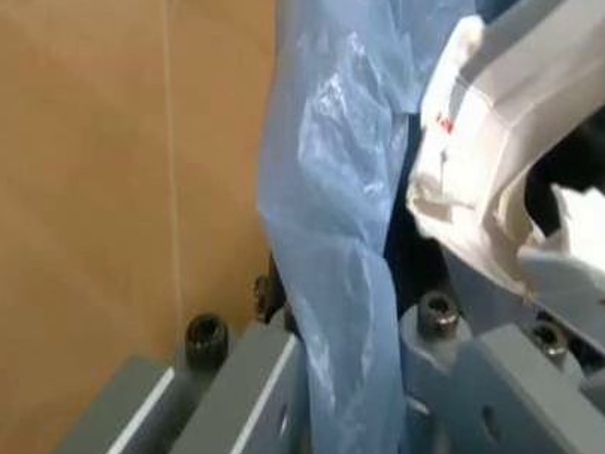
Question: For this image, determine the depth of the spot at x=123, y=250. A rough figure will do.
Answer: 50 centimetres

